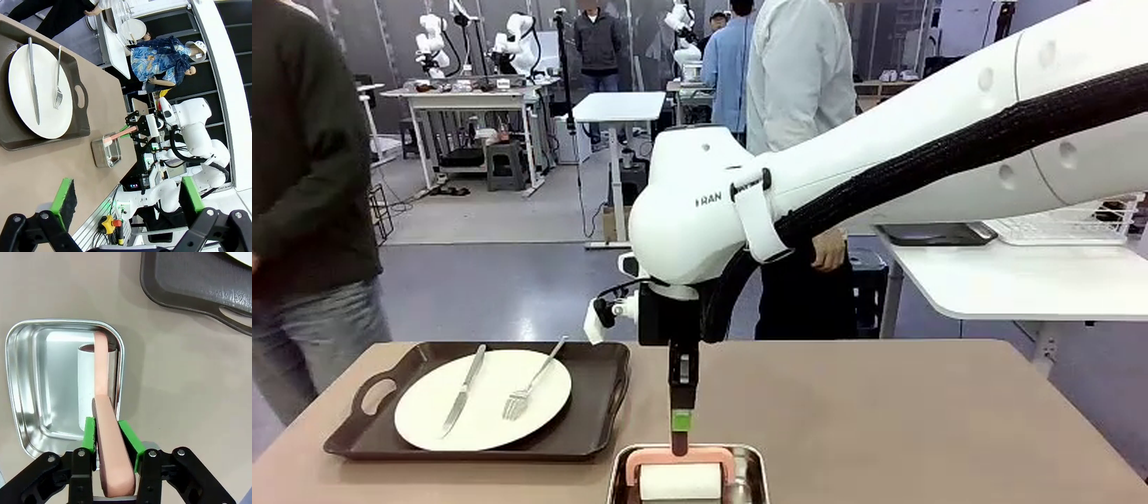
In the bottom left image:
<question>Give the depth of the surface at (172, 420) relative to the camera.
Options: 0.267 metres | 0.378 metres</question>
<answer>0.267 metres</answer>
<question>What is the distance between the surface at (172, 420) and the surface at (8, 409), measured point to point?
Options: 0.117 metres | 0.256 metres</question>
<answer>0.256 metres</answer>
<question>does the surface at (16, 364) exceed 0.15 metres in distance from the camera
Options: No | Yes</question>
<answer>Yes</answer>
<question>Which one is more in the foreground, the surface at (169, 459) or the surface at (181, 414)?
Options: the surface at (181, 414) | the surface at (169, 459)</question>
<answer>the surface at (169, 459)</answer>
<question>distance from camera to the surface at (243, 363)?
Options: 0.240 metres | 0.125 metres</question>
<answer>0.240 metres</answer>
